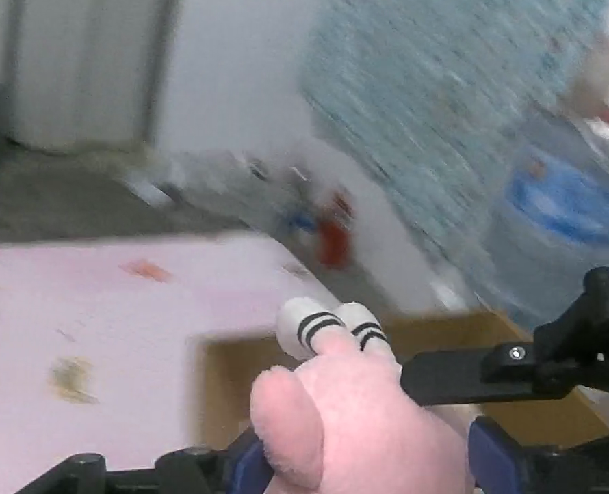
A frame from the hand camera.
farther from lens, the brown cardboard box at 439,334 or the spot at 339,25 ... The spot at 339,25
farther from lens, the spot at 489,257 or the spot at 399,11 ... The spot at 399,11
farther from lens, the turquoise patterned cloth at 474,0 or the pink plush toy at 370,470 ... The turquoise patterned cloth
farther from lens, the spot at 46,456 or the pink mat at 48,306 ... The pink mat at 48,306
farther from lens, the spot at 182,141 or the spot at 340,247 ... The spot at 182,141
